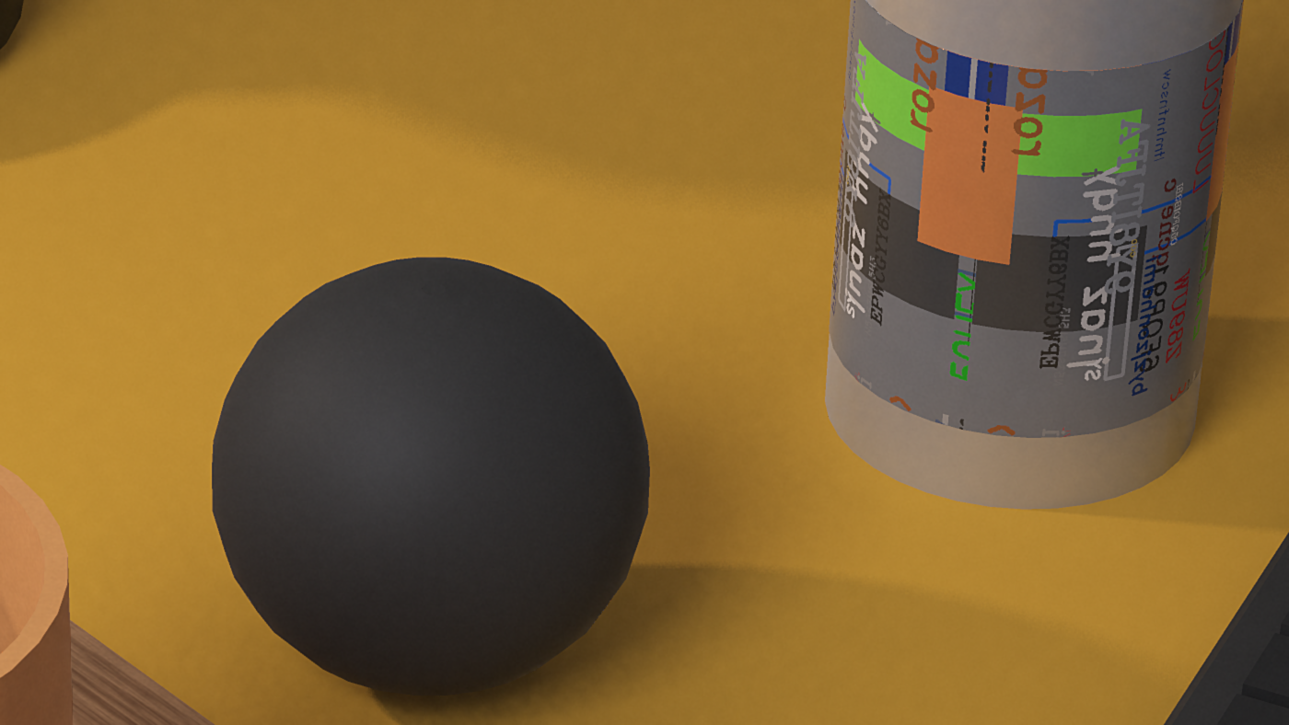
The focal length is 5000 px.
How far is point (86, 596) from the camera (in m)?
0.844
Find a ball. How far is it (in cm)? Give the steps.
Pixel: (430, 477)
Edges: (430, 257), (430, 695)
Apparent span = 695 − 257 = 438 px
Real span ≈ 7.0 cm
Distance from the camera = focal length × real span ÷ apparent span = 5000 × 7.0 ÷ 438 = 79.9 cm
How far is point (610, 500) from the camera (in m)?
0.794
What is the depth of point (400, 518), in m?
0.778
